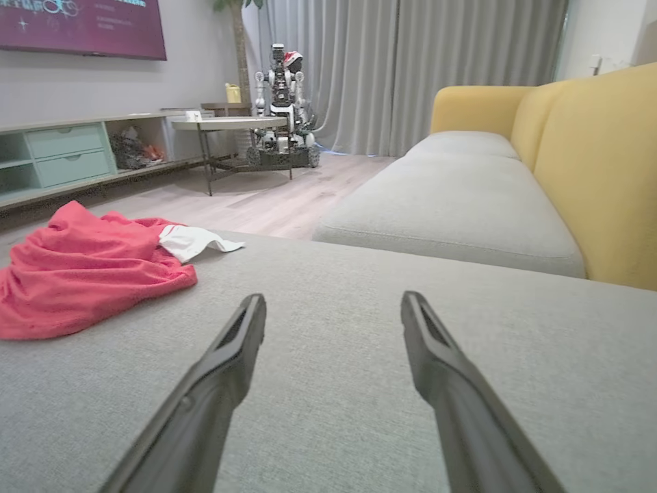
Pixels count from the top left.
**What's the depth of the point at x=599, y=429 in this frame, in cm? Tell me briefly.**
The depth of the point at x=599, y=429 is 23.3 cm.

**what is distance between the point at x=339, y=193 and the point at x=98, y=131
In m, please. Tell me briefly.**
The straight-line distance between the point at x=339, y=193 and the point at x=98, y=131 is 1.586 m.

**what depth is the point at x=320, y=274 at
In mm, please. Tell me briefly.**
The range from the camera to the point at x=320, y=274 is 441 mm.

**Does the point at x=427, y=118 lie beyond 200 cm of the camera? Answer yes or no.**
Yes.

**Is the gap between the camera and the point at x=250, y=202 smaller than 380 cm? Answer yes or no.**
Yes.

